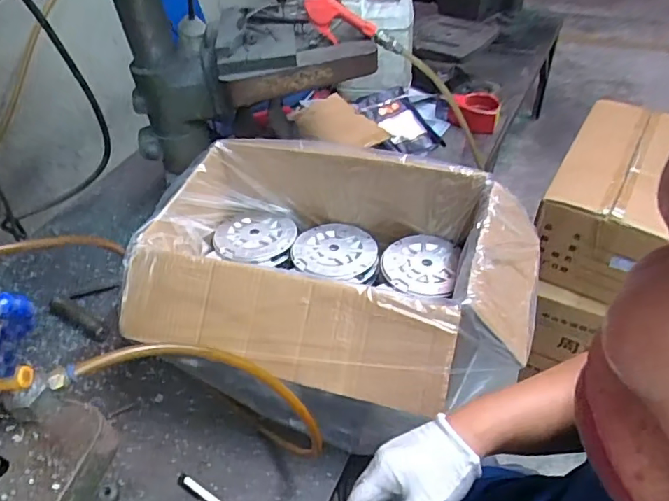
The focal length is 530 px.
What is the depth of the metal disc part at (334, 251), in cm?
85.3
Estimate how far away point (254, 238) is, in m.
0.878
